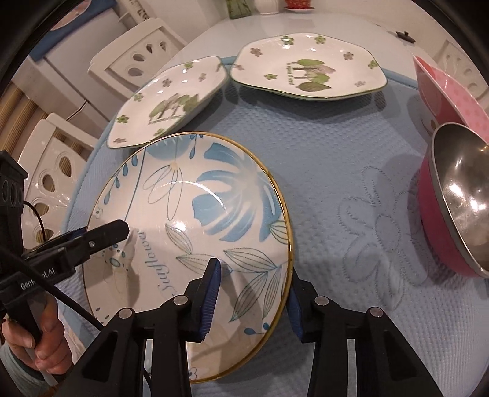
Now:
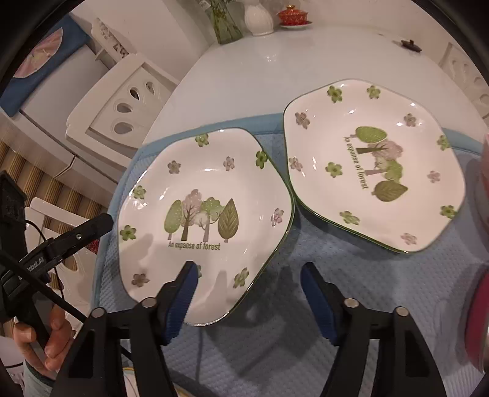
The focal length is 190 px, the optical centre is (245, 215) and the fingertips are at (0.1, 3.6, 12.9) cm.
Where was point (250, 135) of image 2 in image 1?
[218, 59]
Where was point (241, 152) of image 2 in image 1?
[211, 69]
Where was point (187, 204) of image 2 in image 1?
[168, 100]
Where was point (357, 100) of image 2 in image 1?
[305, 44]
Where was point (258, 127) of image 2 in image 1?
[229, 61]
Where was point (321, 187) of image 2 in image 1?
[254, 80]
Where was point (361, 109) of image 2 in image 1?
[307, 50]
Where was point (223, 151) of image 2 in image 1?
[200, 70]
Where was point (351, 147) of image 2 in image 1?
[289, 67]
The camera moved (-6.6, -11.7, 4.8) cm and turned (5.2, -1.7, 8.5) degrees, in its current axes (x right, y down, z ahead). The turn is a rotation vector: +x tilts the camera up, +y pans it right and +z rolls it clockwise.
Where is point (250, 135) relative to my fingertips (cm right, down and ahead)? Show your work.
Match in image 1: (218, 59)
Lens distortion: too large to triangulate
Estimated depth ≈ 16.2 cm
Right of the camera ≈ 0.4 cm
Down from the camera ≈ -7.4 cm
Offset = (right, down, depth) − fingertips = (0.4, -7.4, 16.2) − (0.1, 3.6, 12.9) = (0.3, -11.0, 3.3) cm
Between the fingers? no
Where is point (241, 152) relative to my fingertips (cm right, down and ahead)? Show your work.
Match in image 1: (211, 69)
Lens distortion: too large to triangulate
Estimated depth ≈ 16.8 cm
Right of the camera ≈ -0.4 cm
Down from the camera ≈ -5.9 cm
Offset = (right, down, depth) − fingertips = (-0.4, -5.9, 16.8) − (0.1, 3.6, 12.9) = (-0.5, -9.5, 3.9) cm
Between the fingers? no
